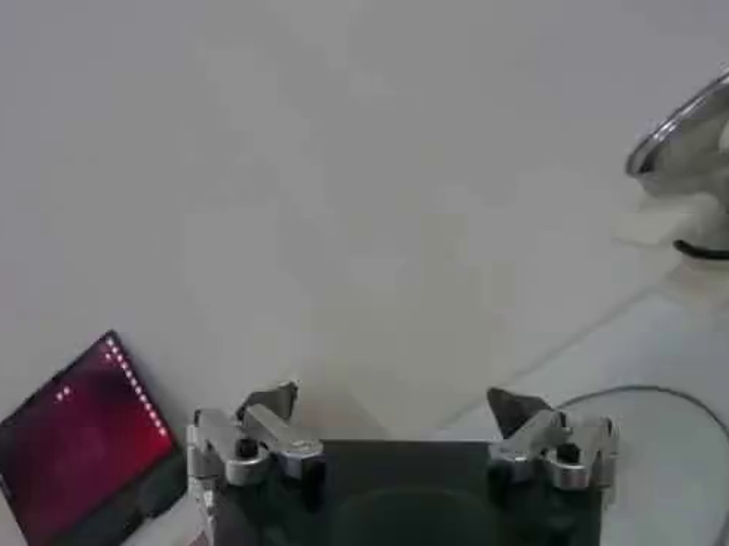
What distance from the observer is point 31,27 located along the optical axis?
74.4 cm

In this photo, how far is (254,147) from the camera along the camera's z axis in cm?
72.6

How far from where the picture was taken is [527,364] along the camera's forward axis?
2.409ft

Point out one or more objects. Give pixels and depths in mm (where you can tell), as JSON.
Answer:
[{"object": "white table", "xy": [682, 463], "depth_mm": 406}, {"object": "thin cable", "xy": [719, 422]}, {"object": "laptop screen", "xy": [76, 436], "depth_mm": 882}]

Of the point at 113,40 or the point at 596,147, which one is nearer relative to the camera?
the point at 596,147

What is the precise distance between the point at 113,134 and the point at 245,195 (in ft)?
0.76

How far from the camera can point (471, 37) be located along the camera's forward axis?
634 millimetres

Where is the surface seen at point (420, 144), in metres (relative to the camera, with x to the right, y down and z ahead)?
(0.078, -0.178, 0.679)

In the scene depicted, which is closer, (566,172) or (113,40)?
(566,172)

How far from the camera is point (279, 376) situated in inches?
32.09

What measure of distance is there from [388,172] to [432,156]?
0.07 m

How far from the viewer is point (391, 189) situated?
703 millimetres

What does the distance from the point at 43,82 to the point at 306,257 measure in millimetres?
494

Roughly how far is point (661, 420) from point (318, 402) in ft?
1.67

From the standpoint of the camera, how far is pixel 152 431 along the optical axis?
839 mm

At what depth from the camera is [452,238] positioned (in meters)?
0.70

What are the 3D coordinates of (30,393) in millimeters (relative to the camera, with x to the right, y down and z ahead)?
(-624, 226, 914)

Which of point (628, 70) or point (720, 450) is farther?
point (628, 70)
